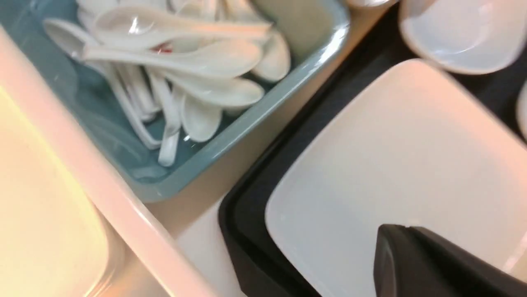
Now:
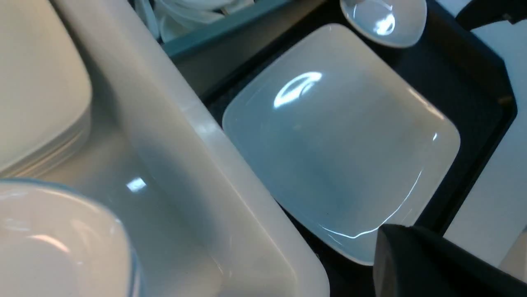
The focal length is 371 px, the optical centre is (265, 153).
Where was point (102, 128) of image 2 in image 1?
hidden
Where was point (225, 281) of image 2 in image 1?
out of view
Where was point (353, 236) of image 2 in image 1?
out of view
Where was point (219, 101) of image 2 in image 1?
[259, 182]
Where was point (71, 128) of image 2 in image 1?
[100, 280]
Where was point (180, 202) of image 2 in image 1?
out of view
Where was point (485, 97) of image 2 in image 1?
out of view
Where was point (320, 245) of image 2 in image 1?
out of view
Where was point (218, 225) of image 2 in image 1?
out of view
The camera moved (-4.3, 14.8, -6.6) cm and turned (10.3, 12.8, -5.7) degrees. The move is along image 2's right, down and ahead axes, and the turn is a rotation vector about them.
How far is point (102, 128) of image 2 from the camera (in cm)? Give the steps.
Match in image 1: hidden, so can't triangulate
Depth: about 37.2 cm
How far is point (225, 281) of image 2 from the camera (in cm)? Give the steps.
Match in image 1: out of view, so can't triangulate
Depth: about 35.0 cm
